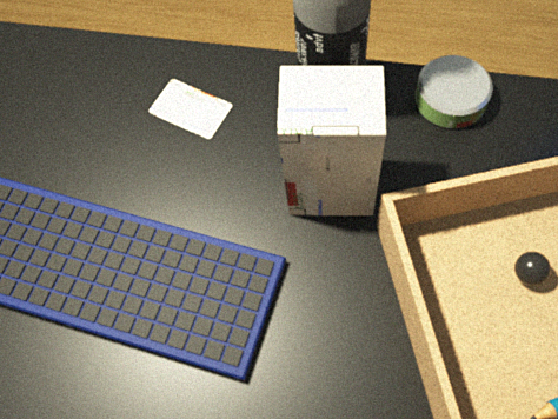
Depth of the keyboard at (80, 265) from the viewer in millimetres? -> Roughly 636 mm
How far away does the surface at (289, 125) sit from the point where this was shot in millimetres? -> Roughly 512 mm
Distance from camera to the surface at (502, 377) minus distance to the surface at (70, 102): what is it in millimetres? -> Roughly -177 mm
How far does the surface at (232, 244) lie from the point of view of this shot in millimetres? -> Roughly 636 mm
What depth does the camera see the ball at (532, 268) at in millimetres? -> Roughly 577 mm
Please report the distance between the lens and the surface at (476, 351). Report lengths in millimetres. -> Roughly 580 mm
